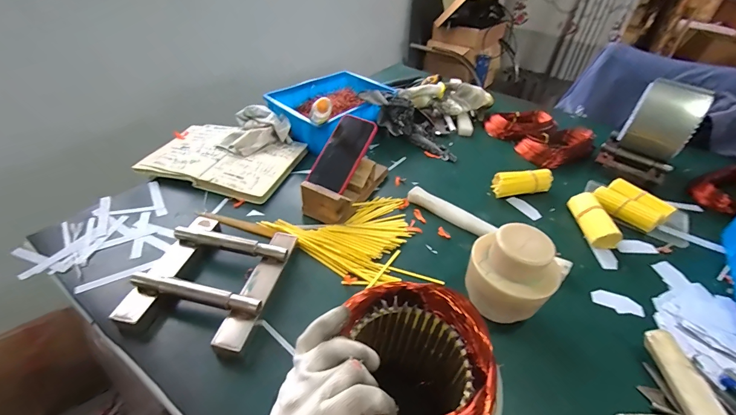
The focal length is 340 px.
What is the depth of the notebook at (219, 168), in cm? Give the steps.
Edge pixels: (132, 168), (306, 149)
True span ≈ 37.2 cm
Apparent span = √((306 - 132)² + (168 - 149)²) = 175 px
Depth = focal length · true span / apparent span = 340 · 37.2 / 175 = 72.3 cm
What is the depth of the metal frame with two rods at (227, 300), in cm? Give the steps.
Edge pixels: (109, 317), (295, 239)
True span ≈ 29.4 cm
Apparent span = √((295 - 109)² + (317 - 239)²) = 202 px
Depth = focal length · true span / apparent span = 340 · 29.4 / 202 = 49.5 cm
